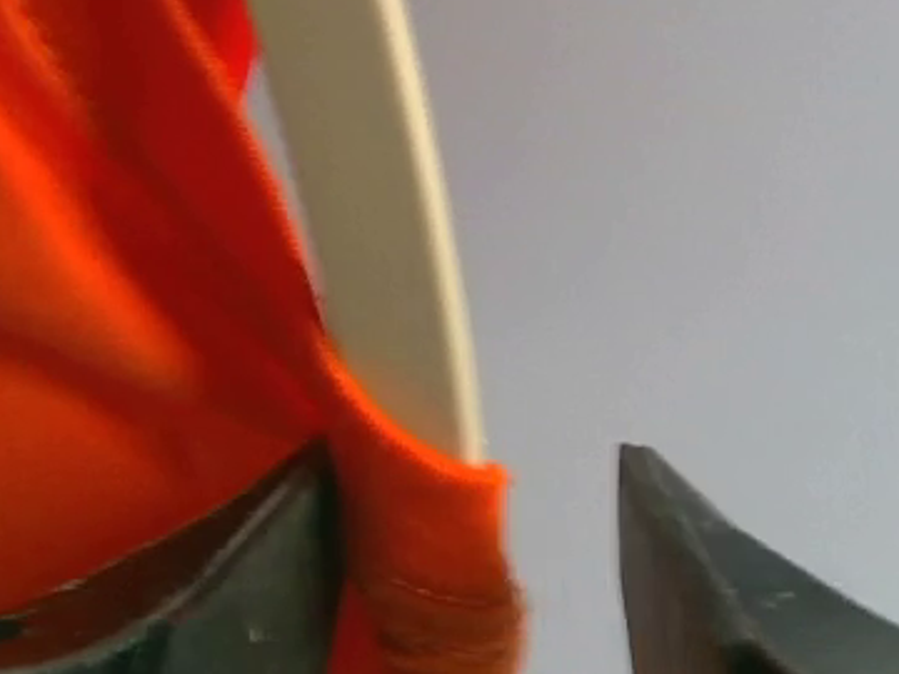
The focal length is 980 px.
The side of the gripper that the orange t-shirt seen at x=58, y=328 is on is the left.
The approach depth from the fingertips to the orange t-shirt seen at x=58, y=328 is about one centimetre.
